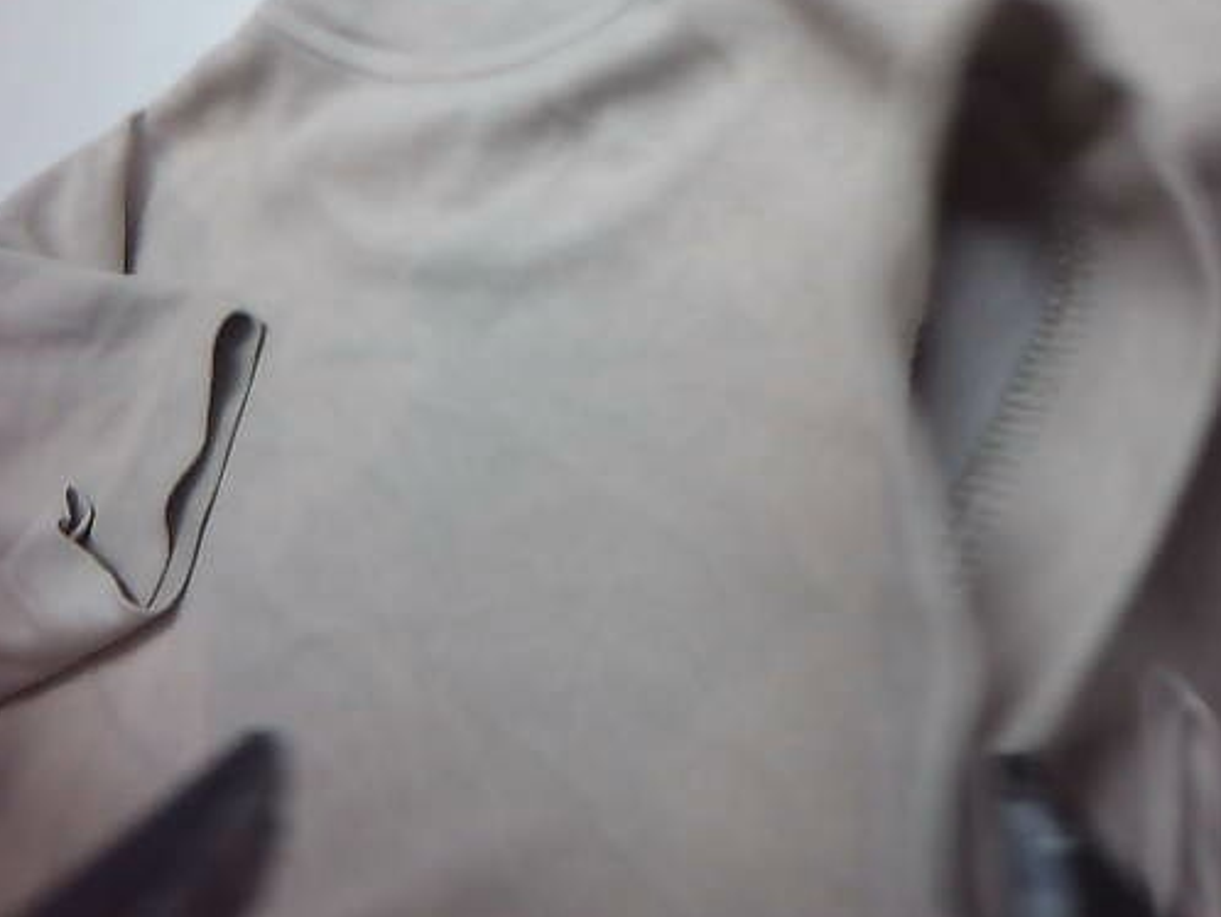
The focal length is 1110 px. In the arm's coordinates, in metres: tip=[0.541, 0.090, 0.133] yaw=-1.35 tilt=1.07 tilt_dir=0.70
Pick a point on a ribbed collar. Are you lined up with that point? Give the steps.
Ribbed collar: at (469, 18)
Spot straight below the gripper: (1068, 763)
Error right in the picture ~ -0.146 m
Error up in the picture ~ 0.177 m
Picture right, in the arm's axes = (cos(yaw), sin(yaw)) = (cos(-1.35), sin(-1.35)) = (0.219, -0.976)
Picture up, in the arm's axes = (-sin(yaw), cos(yaw)) = (0.976, 0.219)
Move = error right * picture right + error up * picture up = -0.146 * (0.219, -0.976) + 0.177 * (0.976, 0.219) = (0.141, 0.181) m
New position = tip + move = (0.541, 0.090) + (0.141, 0.181) = (0.682, 0.271) m
Distance to move = sqrt(0.141**2 + 0.181**2) = 0.229 m
Lined up (within 0.02 m)? 0.229 >= 0.02, so no
